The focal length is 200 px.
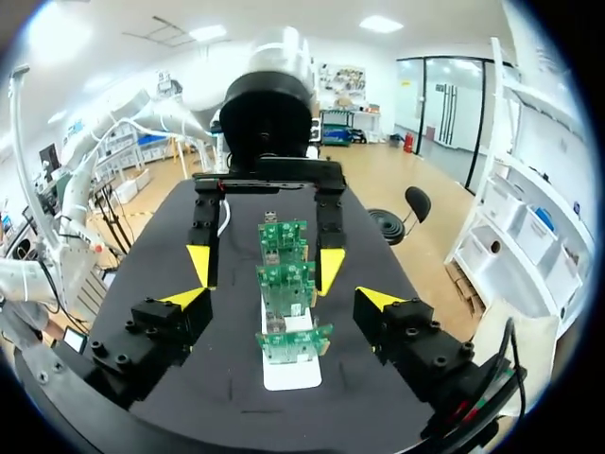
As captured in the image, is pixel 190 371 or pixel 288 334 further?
pixel 190 371

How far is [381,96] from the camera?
11.252 feet

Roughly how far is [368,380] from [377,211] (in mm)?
1146

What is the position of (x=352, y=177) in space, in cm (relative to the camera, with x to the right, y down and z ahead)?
(79.2, -55.3, 242.7)

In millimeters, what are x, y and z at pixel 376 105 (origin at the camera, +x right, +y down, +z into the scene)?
(1865, -2481, 3487)

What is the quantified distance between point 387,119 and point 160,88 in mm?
4954

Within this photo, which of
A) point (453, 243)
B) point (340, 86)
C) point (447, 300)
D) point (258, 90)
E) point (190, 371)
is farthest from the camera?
point (340, 86)

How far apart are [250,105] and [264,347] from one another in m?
0.201

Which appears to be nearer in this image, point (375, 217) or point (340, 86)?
point (375, 217)

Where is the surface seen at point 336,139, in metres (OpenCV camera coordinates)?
(0.848, -1.496, 3.404)

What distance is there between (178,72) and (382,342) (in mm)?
4586

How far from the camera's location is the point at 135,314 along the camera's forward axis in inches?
2.21

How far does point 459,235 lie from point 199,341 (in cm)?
161.3

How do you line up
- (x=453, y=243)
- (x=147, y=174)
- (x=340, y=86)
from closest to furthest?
(x=453, y=243)
(x=147, y=174)
(x=340, y=86)

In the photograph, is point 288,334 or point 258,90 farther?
point 288,334

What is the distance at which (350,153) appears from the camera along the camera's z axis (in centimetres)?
319.2

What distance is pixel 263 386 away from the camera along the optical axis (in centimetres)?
20.4

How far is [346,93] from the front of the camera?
3.337 m

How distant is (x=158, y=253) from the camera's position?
1.395ft

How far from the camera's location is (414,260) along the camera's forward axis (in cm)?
128.4

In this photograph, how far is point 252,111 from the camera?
0.114 meters

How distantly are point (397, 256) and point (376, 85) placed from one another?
388.0cm

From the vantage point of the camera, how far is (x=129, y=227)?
1.780 m
